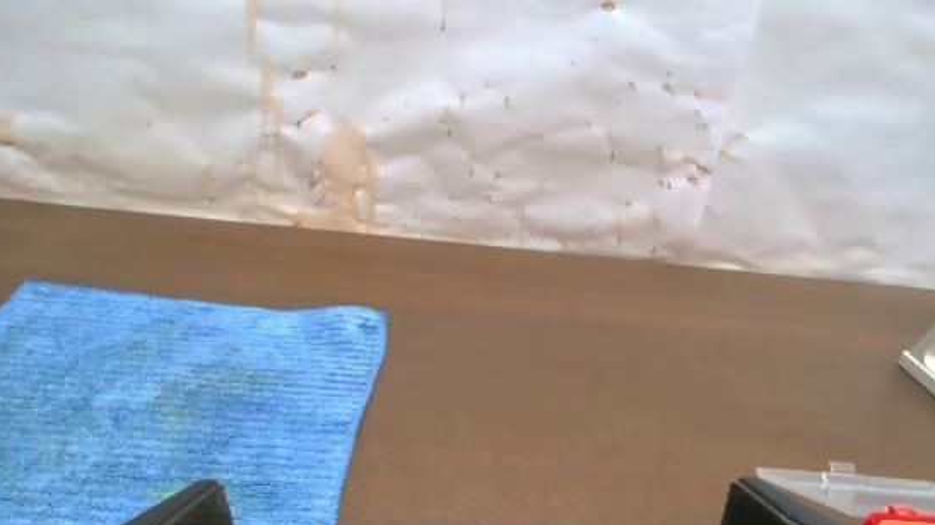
Along the line the hand is pointing, how far ahead of the fingertips does the cloth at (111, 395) lie in centimeters? Number only.
20.2

is the cloth more right than the gripper fingers
Reply YES or NO.
NO

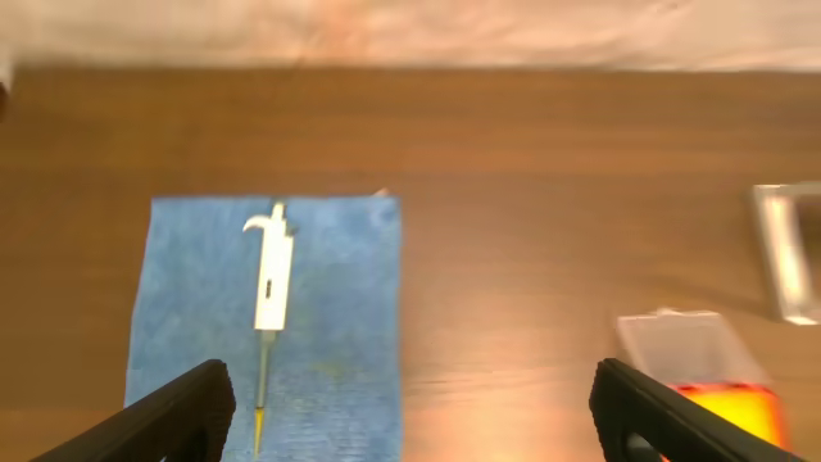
Along the line the hand is pointing, how far ahead of the fingertips does the cloth at (331, 410) lie in centimeters? Number only.
24.2

is the cloth at (331, 410) more right than the gripper fingers
Reply YES or NO.
NO

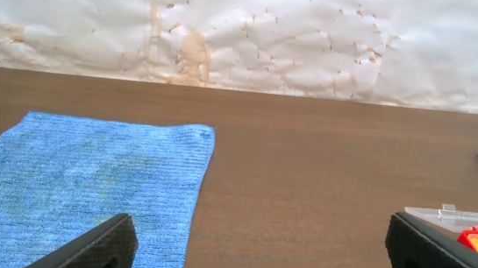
Along the line the hand is pointing, how far ahead of the fingertips does the cloth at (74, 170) lie in centimeters? Number only.
20.2

is the cloth more right than the gripper fingers
Reply YES or NO.
NO

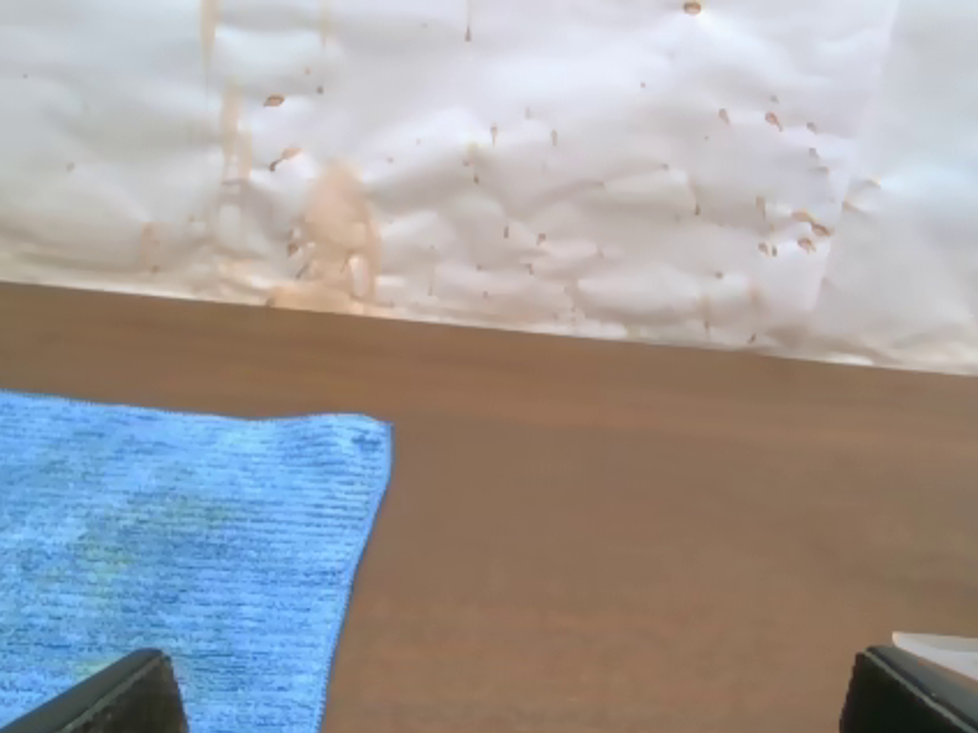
Along the line the hand is pointing, how far ahead of the fingertips does the cloth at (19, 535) lie in centimeters? Number only.
20.2

is the cloth more right than the gripper fingers
Reply YES or NO.
NO

